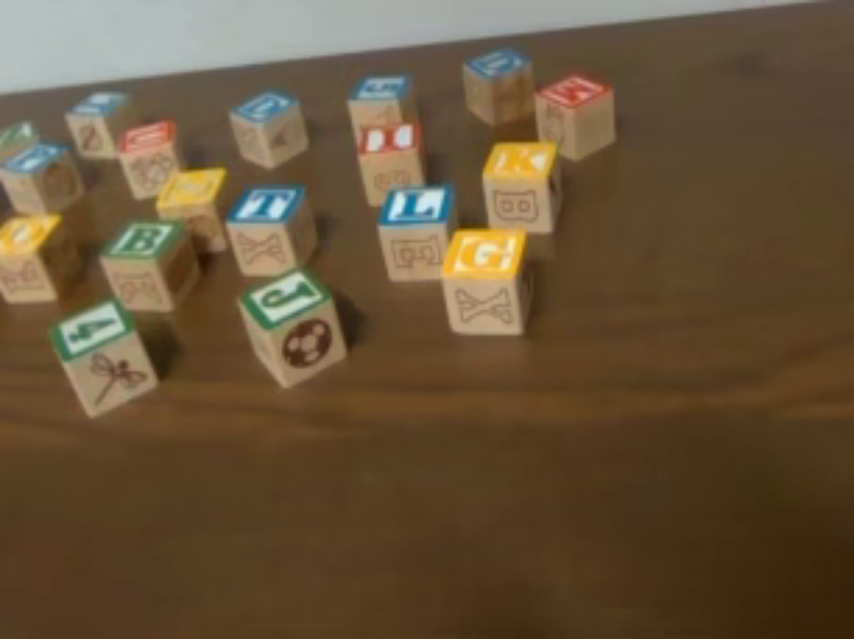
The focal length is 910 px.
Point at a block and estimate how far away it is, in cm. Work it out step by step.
Pixel: (288, 308)
Endpoints: (275, 283), (314, 372)
Size in the image = √((314 - 275)² + (372 - 283)²) = 97 px
Physical size ≈ 3.8 cm
Depth = focal length × physical size / size in the image = 910 × 3.8 / 97 = 35.6 cm
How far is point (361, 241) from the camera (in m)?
0.43
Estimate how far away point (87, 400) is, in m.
0.35
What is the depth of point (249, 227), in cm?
40.3
